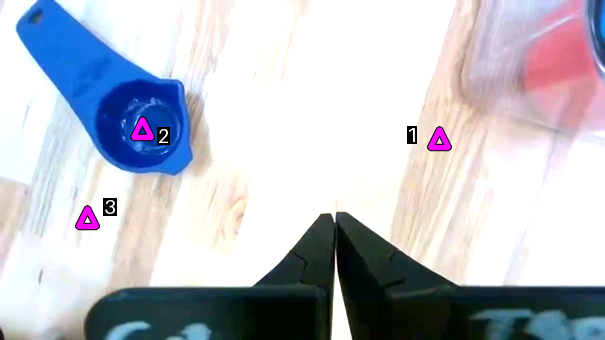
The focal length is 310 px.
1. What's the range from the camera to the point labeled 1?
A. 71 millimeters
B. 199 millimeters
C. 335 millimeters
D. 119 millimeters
B.
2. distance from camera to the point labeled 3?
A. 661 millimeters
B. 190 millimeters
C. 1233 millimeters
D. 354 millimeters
B.
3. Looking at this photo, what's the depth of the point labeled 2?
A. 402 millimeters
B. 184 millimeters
B.
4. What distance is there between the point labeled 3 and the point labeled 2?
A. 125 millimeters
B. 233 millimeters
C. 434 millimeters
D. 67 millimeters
D.
